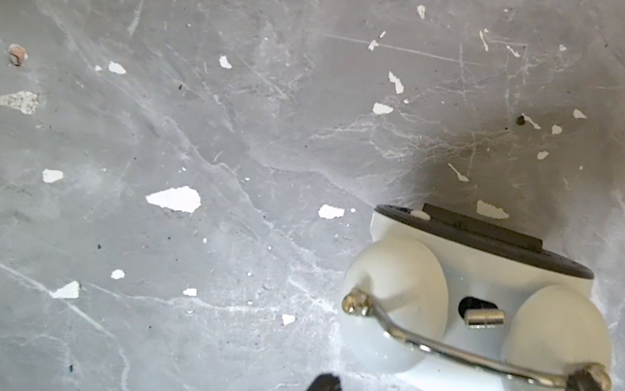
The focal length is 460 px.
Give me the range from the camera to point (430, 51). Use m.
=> 0.211 m, roughly.
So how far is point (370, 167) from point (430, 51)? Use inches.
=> I get 2.4 in.
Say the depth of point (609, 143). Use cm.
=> Looks like 19.1 cm.
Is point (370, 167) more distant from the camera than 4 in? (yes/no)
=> Yes.
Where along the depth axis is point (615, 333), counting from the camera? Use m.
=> 0.201 m from the camera.
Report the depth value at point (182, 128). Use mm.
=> 252 mm, roughly.
